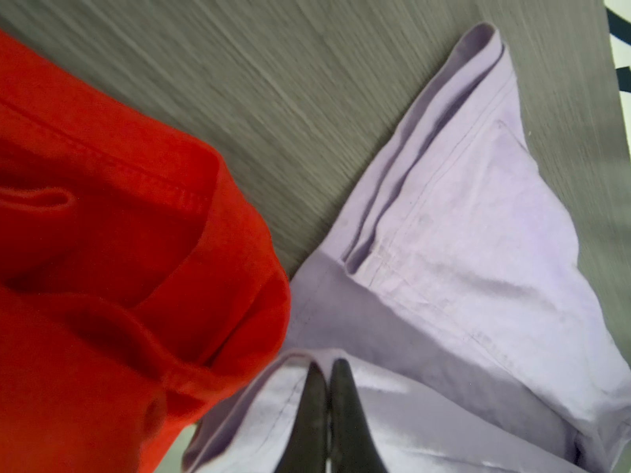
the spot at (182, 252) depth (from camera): 9.7cm
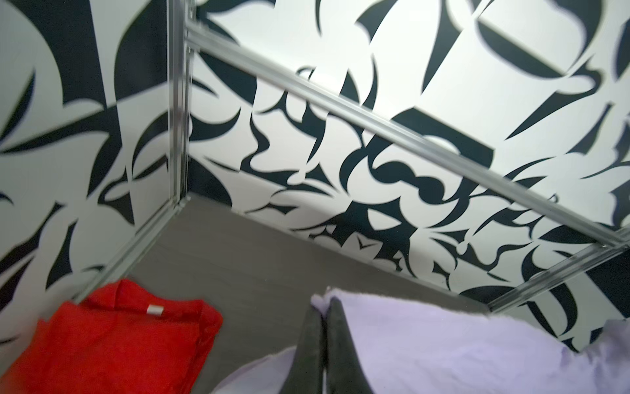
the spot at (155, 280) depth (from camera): 46.3cm
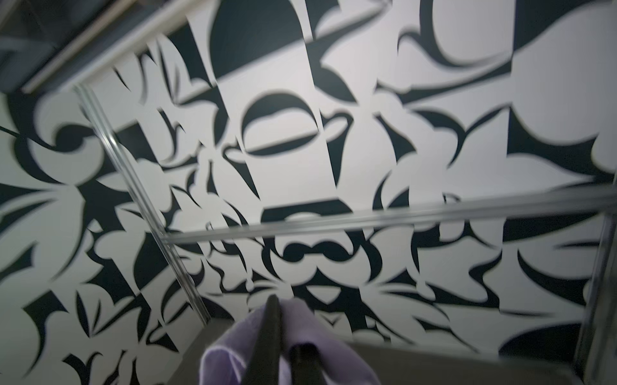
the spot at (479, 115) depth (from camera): 39.4cm
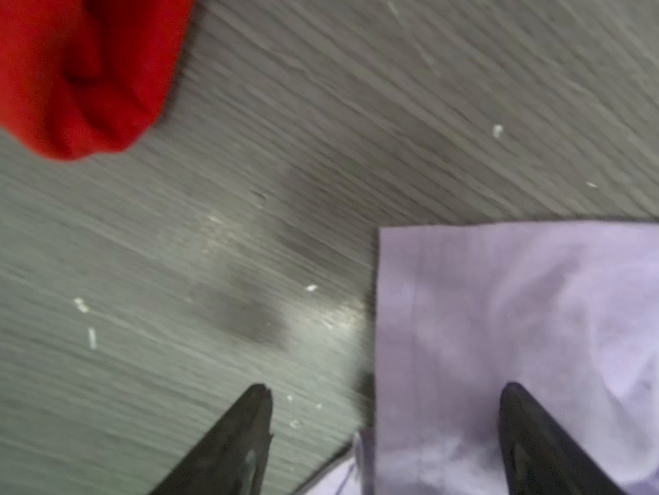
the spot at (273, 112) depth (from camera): 9.1cm
